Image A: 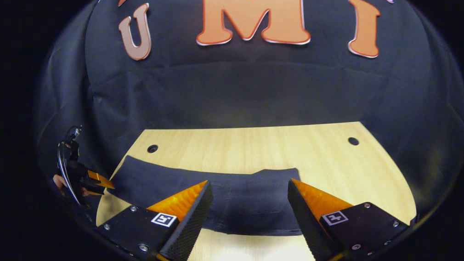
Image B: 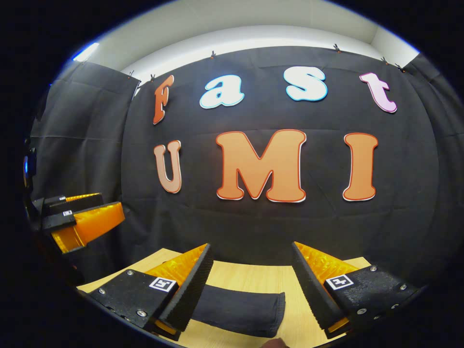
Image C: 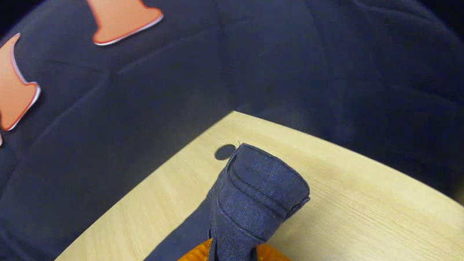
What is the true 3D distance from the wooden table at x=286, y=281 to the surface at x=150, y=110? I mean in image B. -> 1302 mm.
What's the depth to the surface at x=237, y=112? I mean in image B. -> 642 mm.
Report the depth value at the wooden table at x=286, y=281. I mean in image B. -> 474 mm.
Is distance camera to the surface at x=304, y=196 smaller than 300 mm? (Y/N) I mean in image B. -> N.
